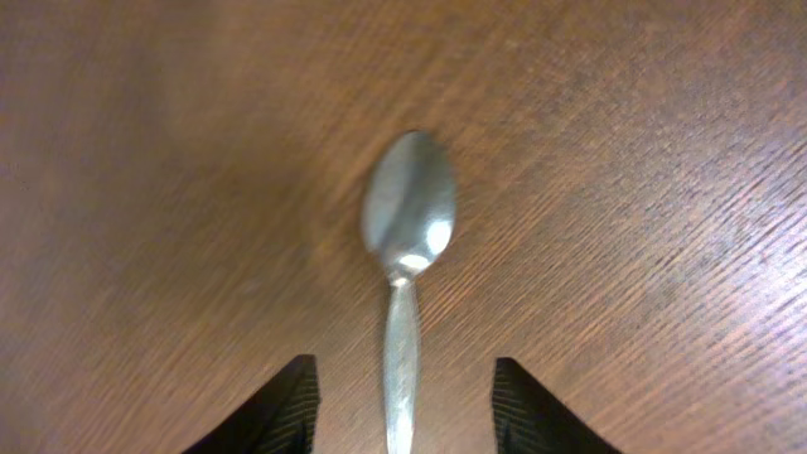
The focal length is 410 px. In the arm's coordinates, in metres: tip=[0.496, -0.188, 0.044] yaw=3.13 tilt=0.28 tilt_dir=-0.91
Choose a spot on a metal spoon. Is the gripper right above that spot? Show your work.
Metal spoon: at (407, 218)
Where the gripper would land: (424, 297)
Gap right in the image ≈ -0.005 m
Gap up in the image ≈ 0.028 m
Image right, in the arm's axes = (cos(yaw), sin(yaw)) = (cos(3.13), sin(3.13)) = (-1.000, 0.012)
Image up, in the arm's axes = (-sin(yaw), cos(yaw)) = (-0.012, -1.000)
Move = gap right · image right + gap up · image up = -0.005 · (-1.000, 0.012) + 0.028 · (-0.012, -1.000) = (0.005, -0.028) m
New position = tip + move = (0.496, -0.188) + (0.005, -0.028) = (0.501, -0.216) m
Length of the move = √(0.005² + (-0.028)²) = 0.028 m
Lined up (within 0.02 m)? 0.028 ≥ 0.02, so no
